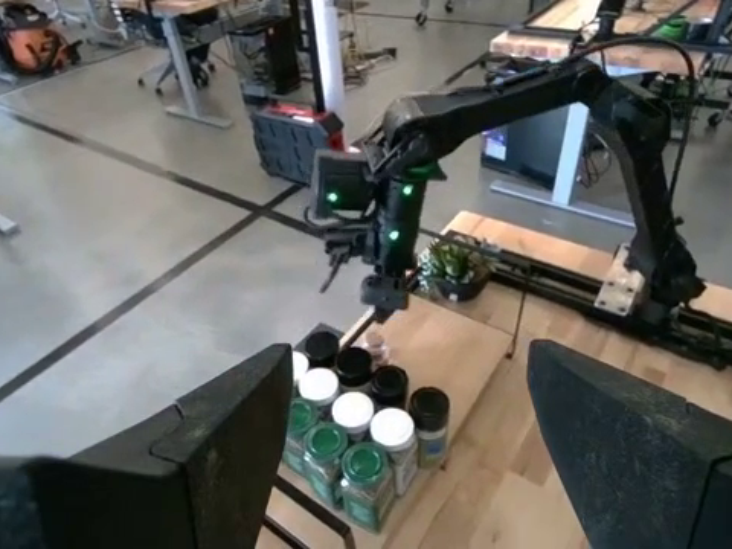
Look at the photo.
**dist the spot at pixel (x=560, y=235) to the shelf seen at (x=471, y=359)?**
1780mm

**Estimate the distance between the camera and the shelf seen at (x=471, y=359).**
709mm

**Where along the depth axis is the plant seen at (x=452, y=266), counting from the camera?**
810mm

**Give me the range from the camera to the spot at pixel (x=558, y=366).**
91mm

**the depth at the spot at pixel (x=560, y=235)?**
2295mm

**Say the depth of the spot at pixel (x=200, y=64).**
3918mm

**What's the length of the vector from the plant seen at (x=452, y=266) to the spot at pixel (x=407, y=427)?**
361mm

